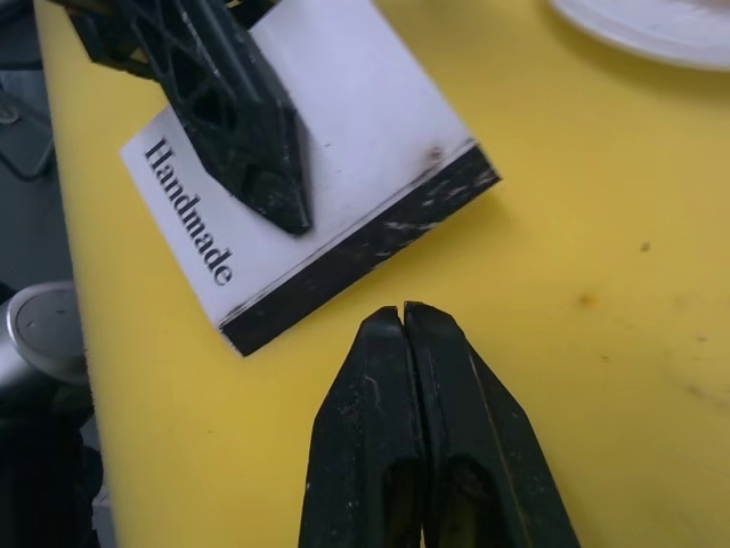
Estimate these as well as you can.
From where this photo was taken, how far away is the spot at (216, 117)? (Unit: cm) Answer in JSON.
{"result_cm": 11.6}

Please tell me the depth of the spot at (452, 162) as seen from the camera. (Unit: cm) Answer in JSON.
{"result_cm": 11.0}

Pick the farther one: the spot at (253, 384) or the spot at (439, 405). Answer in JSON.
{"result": "spot at (253, 384)"}

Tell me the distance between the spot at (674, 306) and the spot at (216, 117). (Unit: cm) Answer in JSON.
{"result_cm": 12.7}

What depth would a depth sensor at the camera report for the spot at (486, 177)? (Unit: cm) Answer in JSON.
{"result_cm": 11.1}

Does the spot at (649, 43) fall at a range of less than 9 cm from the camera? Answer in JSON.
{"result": false}

